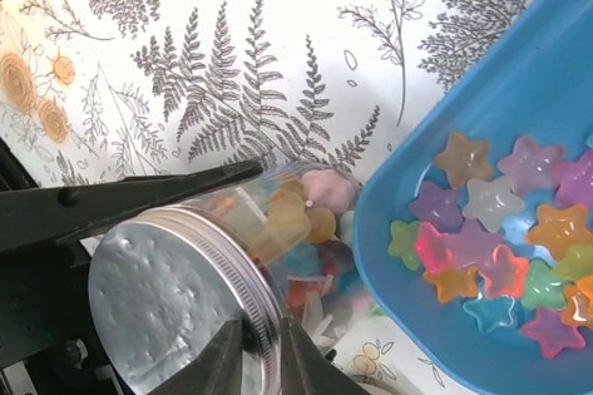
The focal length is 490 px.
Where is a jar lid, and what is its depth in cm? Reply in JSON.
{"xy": [167, 322], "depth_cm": 16.8}
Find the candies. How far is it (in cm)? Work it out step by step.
Position in the image: (563, 227)
Opposite edges: (561, 210), (561, 258)
Apparent size = 258 - 210 = 48 px
Physical size ≈ 1.8 cm
Distance from the camera = focal length * physical size / apparent size = 490 * 1.8 / 48 = 18.4 cm
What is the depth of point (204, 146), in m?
0.26
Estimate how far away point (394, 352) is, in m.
0.25
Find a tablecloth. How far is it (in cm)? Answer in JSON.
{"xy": [242, 72], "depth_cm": 23.4}
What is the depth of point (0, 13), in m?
0.32
